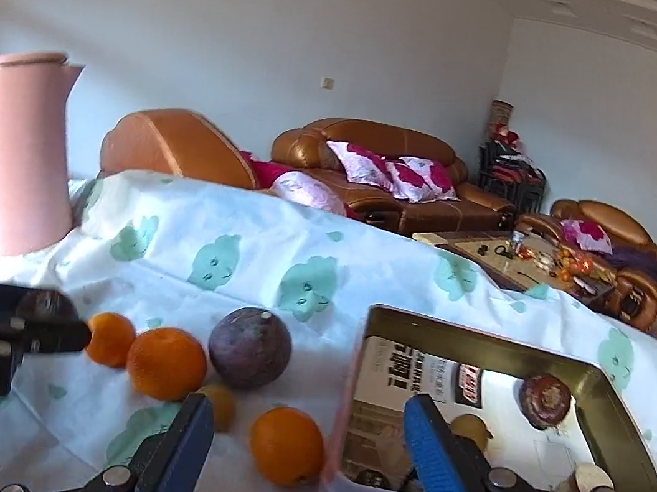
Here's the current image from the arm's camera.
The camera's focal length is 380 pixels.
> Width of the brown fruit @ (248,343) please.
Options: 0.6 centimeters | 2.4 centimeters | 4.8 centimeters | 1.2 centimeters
4.8 centimeters
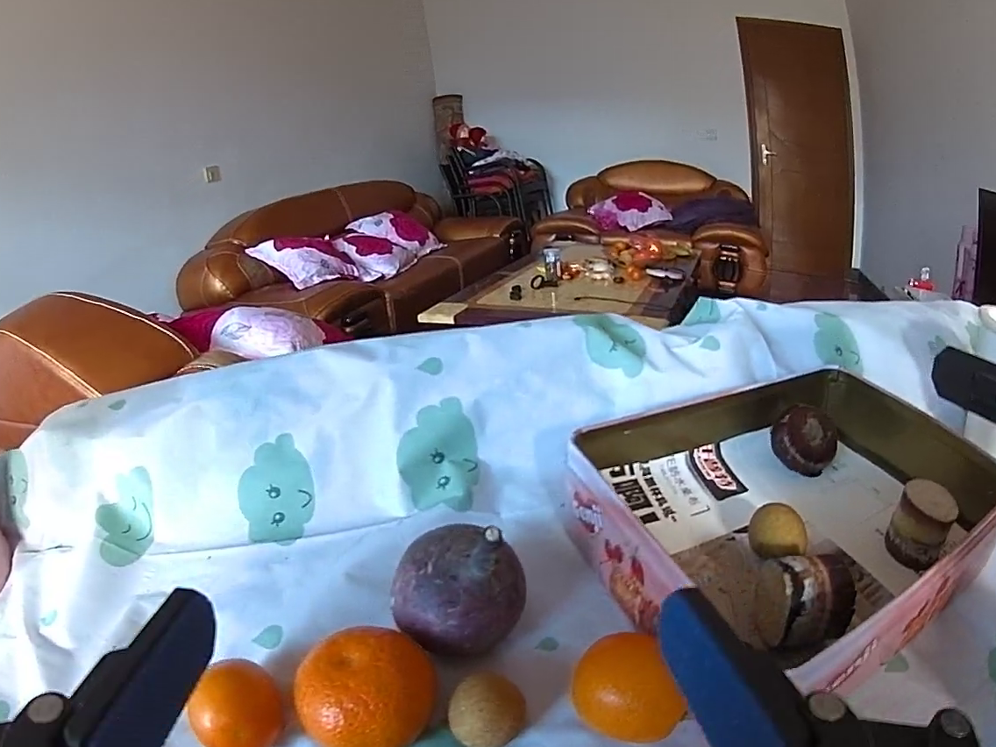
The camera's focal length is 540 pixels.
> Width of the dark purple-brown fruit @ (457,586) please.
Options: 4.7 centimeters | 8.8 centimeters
4.7 centimeters
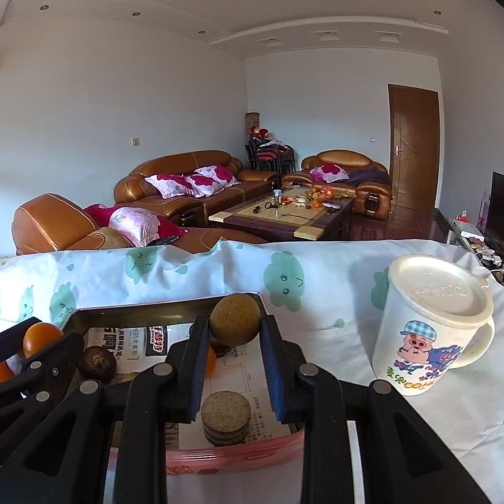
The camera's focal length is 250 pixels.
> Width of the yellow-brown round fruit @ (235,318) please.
2.4 centimeters
